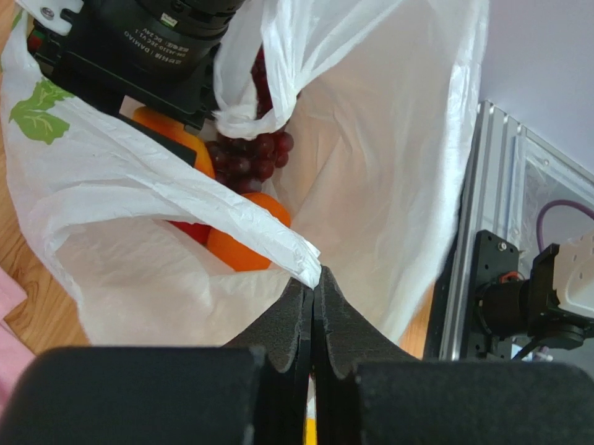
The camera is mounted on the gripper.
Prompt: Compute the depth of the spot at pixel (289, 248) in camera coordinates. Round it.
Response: Approximately 12 cm.

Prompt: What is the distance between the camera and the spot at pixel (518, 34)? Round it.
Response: Approximately 49 cm.

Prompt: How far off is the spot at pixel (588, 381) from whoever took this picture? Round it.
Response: Approximately 3 cm.

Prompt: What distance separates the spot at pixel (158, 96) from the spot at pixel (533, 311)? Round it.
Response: Approximately 38 cm.

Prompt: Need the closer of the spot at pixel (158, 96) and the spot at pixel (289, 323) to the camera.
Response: The spot at pixel (289, 323).

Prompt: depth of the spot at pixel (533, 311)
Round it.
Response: Approximately 38 cm.

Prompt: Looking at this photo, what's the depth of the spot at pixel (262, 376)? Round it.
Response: Approximately 3 cm.

